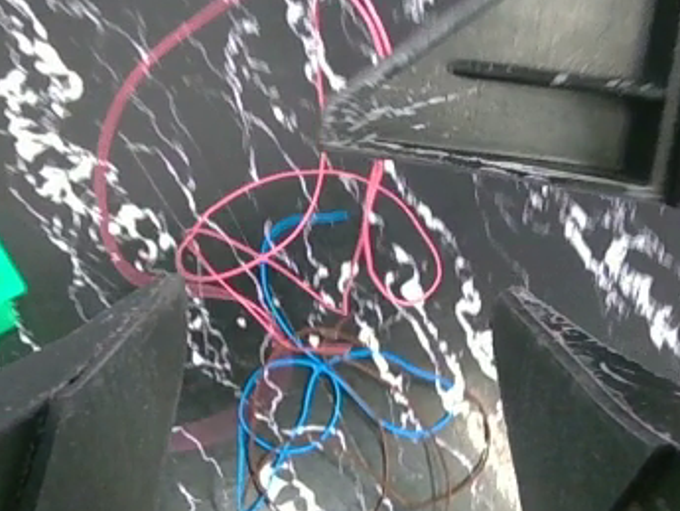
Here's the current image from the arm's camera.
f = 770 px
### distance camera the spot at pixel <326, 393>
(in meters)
0.499 meters or so.

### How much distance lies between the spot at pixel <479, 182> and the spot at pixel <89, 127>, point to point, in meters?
Looks like 0.289 meters.

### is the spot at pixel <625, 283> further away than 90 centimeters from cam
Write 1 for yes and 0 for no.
0

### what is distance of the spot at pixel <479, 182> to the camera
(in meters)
0.589 meters, roughly.

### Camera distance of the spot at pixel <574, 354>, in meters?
The depth is 0.111 meters.

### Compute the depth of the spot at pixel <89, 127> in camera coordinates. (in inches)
Close to 20.8 inches.

